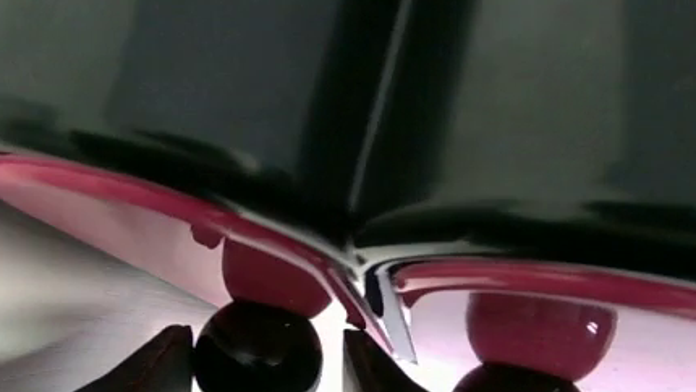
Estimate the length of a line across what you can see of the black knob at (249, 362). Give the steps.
True size ≈ 2.9 cm
Opposite edges: (194, 349), (318, 380)
Size in pixels = sqrt((318 - 194)^2 + (380 - 349)^2) = 128 px
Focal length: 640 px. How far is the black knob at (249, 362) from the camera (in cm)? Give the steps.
Depth = focal length * true size / size in pixels = 640 * 2.9 / 128 = 14.5 cm
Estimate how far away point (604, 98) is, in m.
0.055
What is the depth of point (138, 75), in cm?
6.4
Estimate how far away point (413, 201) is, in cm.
6.3
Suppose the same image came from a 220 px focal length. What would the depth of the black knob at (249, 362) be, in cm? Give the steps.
Depth = focal length * true size / size in pixels = 220 * 2.9 / 128 = 5.0 cm
